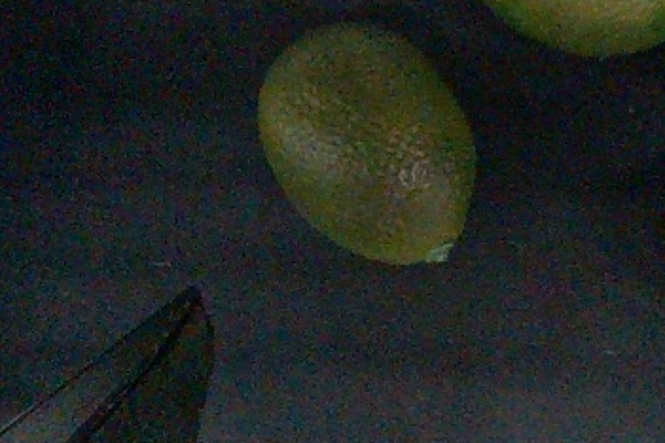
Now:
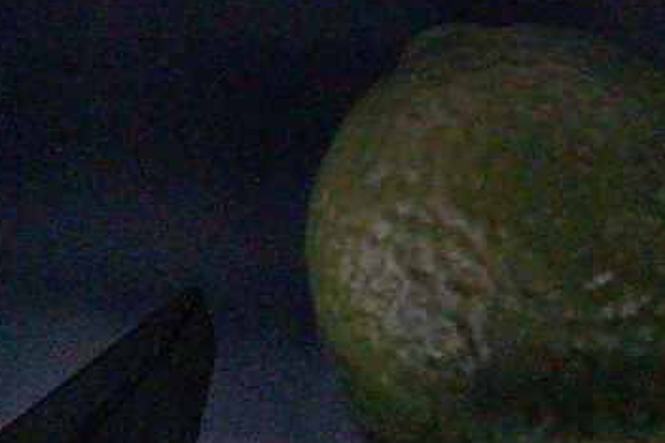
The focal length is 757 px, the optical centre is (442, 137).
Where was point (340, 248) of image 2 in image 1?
[271, 112]
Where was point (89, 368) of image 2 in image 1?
on the gripper
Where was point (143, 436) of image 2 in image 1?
on the gripper
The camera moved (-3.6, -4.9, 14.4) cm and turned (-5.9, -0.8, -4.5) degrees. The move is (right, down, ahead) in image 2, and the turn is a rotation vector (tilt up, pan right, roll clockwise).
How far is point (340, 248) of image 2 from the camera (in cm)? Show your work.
Match in image 1: (271, 112)
Lens distortion: small
Without the rotation = (271, 112) rotated by (5.9, 0.8, 4.5) degrees = (286, 21)
Shift in y = 21 - 248 = -227 px
Pixels from centre = 21 - 137 = -116 px
Depth = (focal length * move down - pixels from centre * move ahead) / shift = (757 * (-4.9) - (-116) * 14.4) / (-227) = (-3709.3 - (-1670.4)) / (-227) = -2038.9 / (-227) = 9.0 cm
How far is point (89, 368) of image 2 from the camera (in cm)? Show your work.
Match in image 1: it moves with the camera, so can't triangulate
Estimated depth ~ 8.0 cm
